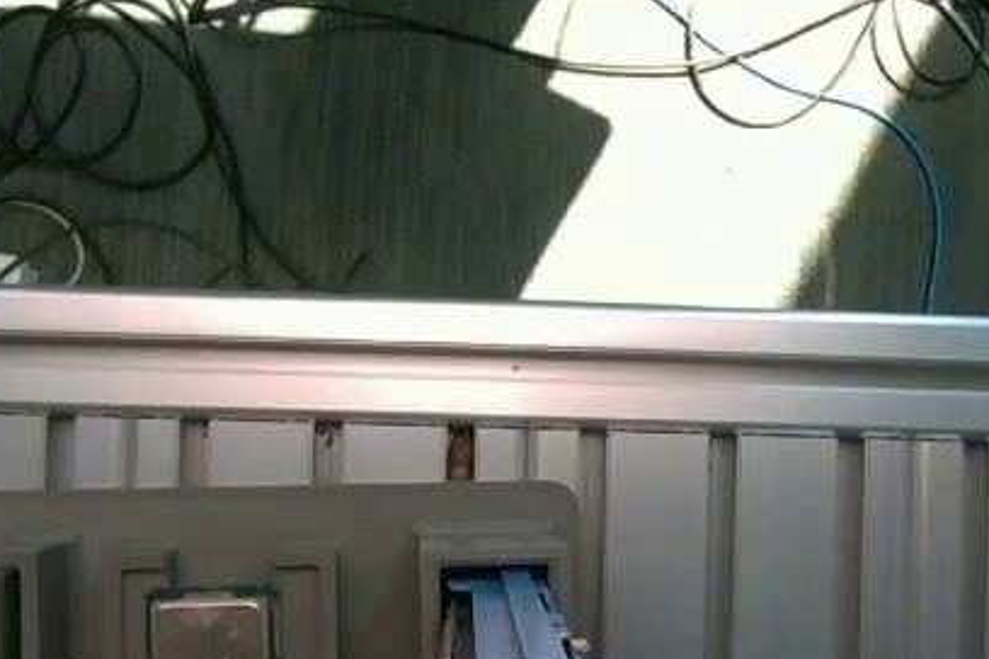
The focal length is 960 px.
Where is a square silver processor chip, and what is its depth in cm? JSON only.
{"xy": [209, 635], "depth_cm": 26.5}
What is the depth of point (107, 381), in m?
0.287
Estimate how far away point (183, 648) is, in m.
0.265
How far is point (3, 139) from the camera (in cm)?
112.5
